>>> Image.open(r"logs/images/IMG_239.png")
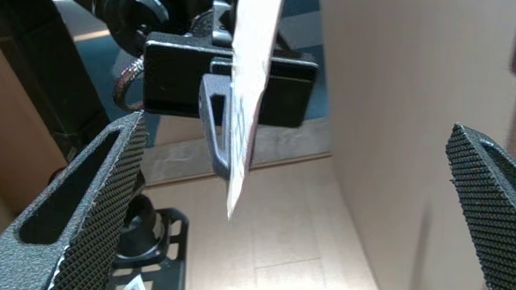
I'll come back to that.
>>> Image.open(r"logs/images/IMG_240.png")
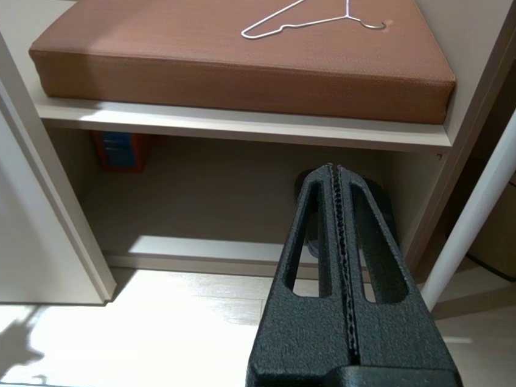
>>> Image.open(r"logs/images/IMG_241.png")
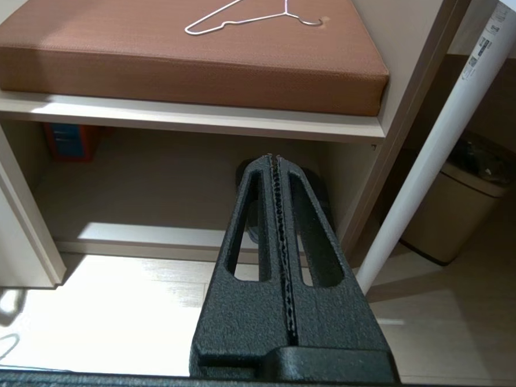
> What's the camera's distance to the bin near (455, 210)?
around 89.1 cm
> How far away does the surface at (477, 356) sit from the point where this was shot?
around 85.2 cm
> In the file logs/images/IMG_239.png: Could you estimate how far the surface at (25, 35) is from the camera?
around 50.3 cm
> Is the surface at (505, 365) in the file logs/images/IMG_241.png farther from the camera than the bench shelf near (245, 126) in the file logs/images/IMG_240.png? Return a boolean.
true
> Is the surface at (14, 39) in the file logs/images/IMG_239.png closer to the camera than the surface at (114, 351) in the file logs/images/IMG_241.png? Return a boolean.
true
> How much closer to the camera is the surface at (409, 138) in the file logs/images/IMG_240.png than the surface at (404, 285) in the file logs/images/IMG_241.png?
31.5 cm
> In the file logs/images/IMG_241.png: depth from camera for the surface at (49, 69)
around 61.5 cm
